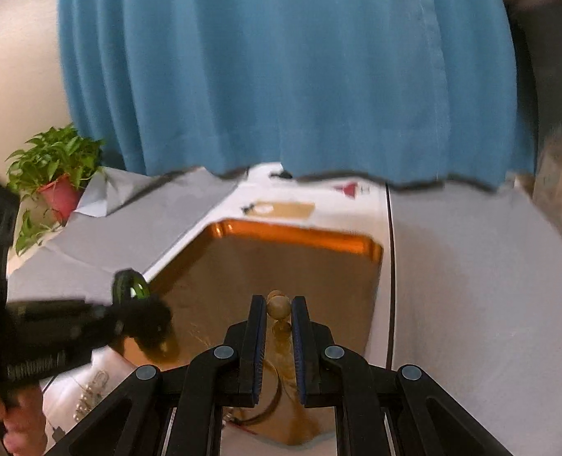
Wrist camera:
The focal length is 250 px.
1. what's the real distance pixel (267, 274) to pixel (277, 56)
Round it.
Between pixel (267, 274) and pixel (277, 56), the distance is 38 cm.
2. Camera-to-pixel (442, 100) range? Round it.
Pixel (442, 100) sits 32 cm from the camera.
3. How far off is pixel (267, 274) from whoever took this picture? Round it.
Measured from the camera, pixel (267, 274) is 29 cm away.
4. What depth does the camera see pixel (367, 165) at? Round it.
From the lens, pixel (367, 165) is about 44 cm away.
